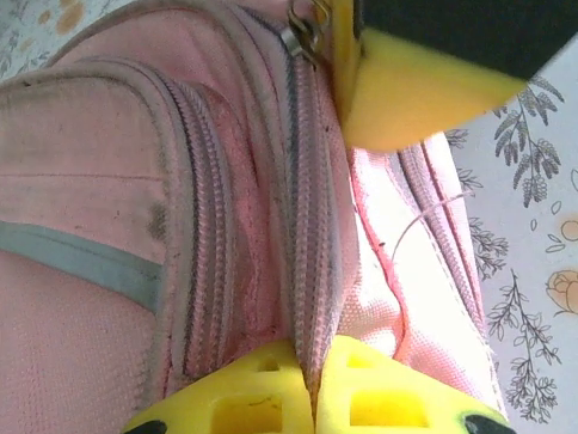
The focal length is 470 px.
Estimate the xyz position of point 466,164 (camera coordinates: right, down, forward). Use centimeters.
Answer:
(8.7, -2.6, 22.4)

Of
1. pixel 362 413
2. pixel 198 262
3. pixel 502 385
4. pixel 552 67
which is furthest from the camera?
pixel 552 67

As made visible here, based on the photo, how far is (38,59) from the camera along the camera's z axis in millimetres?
481

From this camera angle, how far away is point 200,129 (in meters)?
0.107

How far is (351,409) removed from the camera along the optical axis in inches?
2.79

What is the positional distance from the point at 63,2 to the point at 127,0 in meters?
0.113

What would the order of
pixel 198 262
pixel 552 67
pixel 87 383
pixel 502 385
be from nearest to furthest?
pixel 198 262, pixel 87 383, pixel 502 385, pixel 552 67

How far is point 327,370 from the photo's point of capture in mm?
79

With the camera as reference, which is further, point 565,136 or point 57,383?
point 565,136

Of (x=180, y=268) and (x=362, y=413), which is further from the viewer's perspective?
(x=180, y=268)

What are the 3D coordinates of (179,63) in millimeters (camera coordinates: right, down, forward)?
(-29, -41, 124)

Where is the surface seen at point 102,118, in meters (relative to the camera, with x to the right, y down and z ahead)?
(-0.053, -0.028, 0.132)

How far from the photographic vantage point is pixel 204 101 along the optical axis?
111mm

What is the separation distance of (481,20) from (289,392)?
70mm

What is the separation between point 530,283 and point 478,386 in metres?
0.099

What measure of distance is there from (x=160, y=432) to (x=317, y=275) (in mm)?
35

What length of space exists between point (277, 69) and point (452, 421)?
78 mm

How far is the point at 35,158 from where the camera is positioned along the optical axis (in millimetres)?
158

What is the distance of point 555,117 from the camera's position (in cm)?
21.0

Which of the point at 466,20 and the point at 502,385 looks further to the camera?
the point at 502,385

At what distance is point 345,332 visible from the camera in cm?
9.3

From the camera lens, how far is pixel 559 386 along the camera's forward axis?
0.578ft
